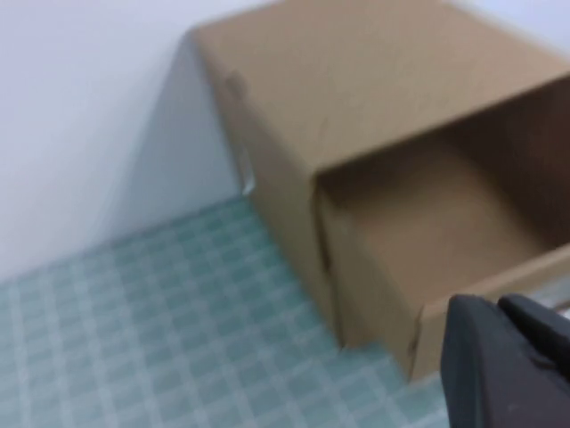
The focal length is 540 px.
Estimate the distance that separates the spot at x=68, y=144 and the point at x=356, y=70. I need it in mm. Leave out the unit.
390

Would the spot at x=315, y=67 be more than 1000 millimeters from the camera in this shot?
no

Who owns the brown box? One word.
Unknown

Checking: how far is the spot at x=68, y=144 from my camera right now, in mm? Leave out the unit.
710

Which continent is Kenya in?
Kenya is in Africa.

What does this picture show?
A blurry view of an open brown box-like drawer unit on a teal grid-patterned surface beside a pale wall, with a dark gripper part at the lower right.

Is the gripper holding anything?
No, the gripper doesn't appear to be holding anything.

